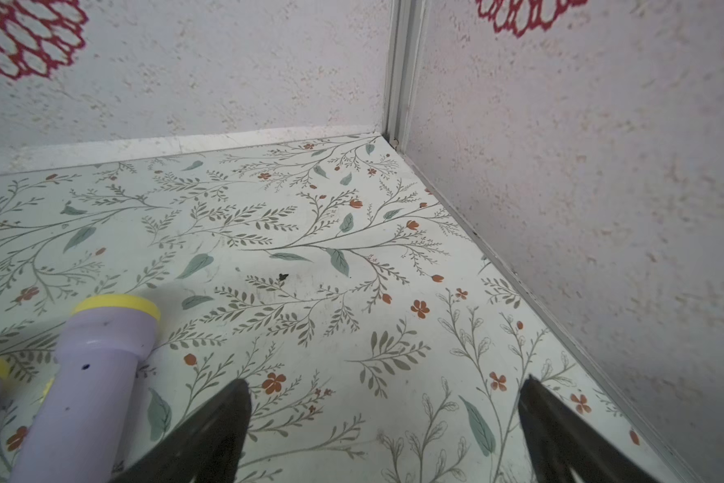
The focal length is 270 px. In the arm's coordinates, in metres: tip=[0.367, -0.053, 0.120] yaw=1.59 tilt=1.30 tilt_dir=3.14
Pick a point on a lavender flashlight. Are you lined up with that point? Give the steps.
Lavender flashlight: pixel (107, 338)
Spot straight below the gripper: (373, 469)
Offset right in the image: about -0.168 m
Offset up in the image: about 0.049 m
Image right, in the arm's axes = (cos(yaw), sin(yaw)) = (cos(1.59), sin(1.59)) = (-0.019, 1.000)
Image up, in the arm's axes = (-sin(yaw), cos(yaw)) = (-1.000, -0.019)
Move = offset right * image right + offset up * image up = -0.168 * (-0.019, 1.000) + 0.049 * (-1.000, -0.019) = (-0.046, -0.169) m
Goal = tip + move = (0.367, -0.053) + (-0.046, -0.169) = (0.321, -0.222) m
Length of the move = sqrt((-0.046)^2 + (-0.169)^2) = 0.175 m
Lined up (within 0.02 m)? 0.175 >= 0.02, so no
